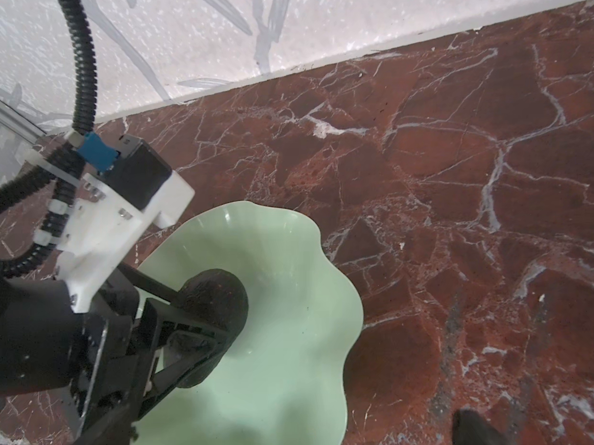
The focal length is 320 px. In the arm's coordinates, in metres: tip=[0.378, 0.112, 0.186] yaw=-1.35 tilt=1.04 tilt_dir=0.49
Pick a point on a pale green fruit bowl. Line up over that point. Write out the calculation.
Pale green fruit bowl: pixel (249, 431)
Going straight down, the gripper lands at: (383, 430)
Error right in the picture ≈ -0.106 m
Error up in the picture ≈ 0.000 m
Picture right, in the arm's axes = (cos(yaw), sin(yaw)) = (cos(-1.35), sin(-1.35)) = (0.219, -0.976)
Picture up, in the arm's axes = (-sin(yaw), cos(yaw)) = (0.976, 0.219)
Move = error right × picture right + error up × picture up = -0.106 × (0.219, -0.976) + 0.000 × (0.976, 0.219) = (-0.023, 0.103) m
Goal = tip + move = (0.378, 0.112) + (-0.023, 0.103) = (0.355, 0.215) m
Distance to move = √((-0.023)² + 0.103²) = 0.106 m
Already lined up (within 0.02 m)? 0.106 ≥ 0.02, so no
